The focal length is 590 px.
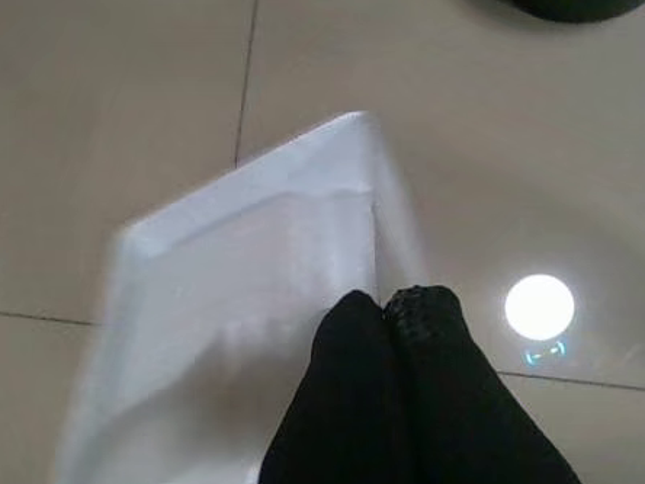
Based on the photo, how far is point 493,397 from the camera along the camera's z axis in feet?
0.21

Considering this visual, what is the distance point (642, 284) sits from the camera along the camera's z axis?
582 millimetres

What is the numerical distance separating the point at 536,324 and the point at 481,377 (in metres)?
0.57

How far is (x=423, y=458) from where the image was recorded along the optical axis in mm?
62

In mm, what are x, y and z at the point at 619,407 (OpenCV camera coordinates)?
(294, 164, 568)

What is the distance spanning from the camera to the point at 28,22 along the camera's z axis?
87.0 cm

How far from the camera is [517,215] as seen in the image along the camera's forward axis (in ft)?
2.03

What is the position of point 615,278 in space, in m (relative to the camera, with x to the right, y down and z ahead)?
(0.297, 0.037, 0.589)

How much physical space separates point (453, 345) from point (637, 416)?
592 millimetres

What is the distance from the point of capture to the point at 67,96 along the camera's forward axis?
0.83m

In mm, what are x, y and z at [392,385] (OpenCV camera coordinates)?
(9, 17, 71)

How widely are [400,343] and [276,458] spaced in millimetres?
24

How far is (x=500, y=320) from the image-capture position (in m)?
0.61

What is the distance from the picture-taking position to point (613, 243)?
59.5cm

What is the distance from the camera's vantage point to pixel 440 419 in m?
0.06

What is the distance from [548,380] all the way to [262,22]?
1.731 ft

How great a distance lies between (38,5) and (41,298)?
0.42 meters
